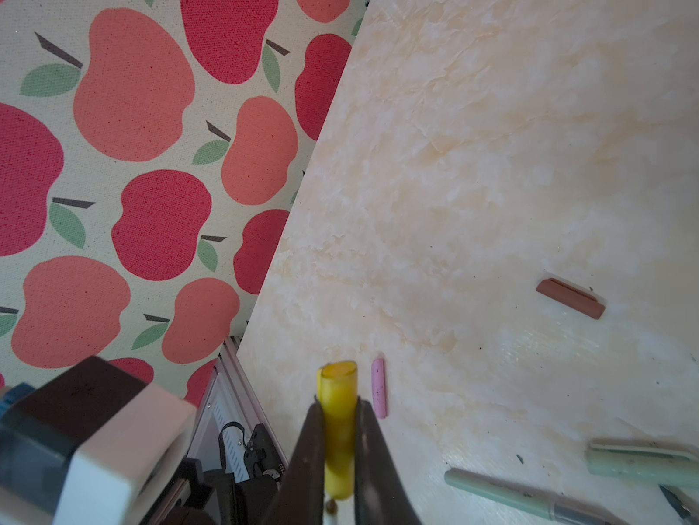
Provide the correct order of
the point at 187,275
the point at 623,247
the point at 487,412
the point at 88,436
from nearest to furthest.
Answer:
the point at 88,436 → the point at 623,247 → the point at 487,412 → the point at 187,275

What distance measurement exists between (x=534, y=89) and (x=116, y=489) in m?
0.384

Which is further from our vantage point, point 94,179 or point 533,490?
point 94,179

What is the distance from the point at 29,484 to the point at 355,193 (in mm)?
396

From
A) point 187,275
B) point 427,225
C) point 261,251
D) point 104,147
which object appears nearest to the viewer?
point 427,225

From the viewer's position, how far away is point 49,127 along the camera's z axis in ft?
1.188

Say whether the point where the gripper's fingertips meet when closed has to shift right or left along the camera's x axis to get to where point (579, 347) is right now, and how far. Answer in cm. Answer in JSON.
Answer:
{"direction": "right", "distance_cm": 17.7}

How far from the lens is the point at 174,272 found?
0.526 metres

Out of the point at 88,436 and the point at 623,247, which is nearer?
the point at 88,436

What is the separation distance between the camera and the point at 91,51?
0.361m

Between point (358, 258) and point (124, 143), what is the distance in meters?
0.382

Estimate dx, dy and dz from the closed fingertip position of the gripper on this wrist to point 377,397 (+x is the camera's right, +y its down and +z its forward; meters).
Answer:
(0.035, 0.094, 0.239)

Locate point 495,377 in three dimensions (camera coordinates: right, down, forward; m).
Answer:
(0.127, 0.093, 0.267)

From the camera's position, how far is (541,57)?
0.934 ft

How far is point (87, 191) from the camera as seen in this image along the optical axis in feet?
1.343

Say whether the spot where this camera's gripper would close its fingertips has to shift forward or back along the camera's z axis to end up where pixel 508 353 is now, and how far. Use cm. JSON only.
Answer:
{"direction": "forward", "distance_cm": 16.6}

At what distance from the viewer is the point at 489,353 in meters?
0.272

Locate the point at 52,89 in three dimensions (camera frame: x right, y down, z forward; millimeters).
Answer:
(-382, -207, 352)

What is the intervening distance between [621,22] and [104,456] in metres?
0.414

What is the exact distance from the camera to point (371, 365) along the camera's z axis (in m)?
0.360

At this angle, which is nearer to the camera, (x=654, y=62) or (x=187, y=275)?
(x=654, y=62)

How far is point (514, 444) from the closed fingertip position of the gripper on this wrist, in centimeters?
22.5

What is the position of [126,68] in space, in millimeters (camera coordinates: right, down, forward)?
(-313, -255, 387)

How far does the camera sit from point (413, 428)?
311 mm

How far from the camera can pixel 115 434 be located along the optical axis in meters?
0.091

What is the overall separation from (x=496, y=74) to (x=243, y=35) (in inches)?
15.63

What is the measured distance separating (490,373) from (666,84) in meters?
0.246
